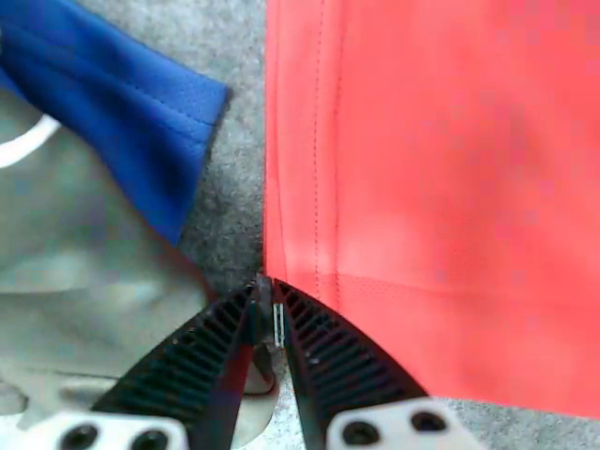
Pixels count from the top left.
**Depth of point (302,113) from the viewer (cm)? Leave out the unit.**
12.6

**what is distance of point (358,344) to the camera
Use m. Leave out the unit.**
0.096

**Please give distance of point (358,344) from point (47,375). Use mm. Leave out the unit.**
74

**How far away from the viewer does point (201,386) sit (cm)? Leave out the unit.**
8.6

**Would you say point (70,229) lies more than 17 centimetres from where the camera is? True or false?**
False.

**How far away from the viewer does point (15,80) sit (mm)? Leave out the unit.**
117

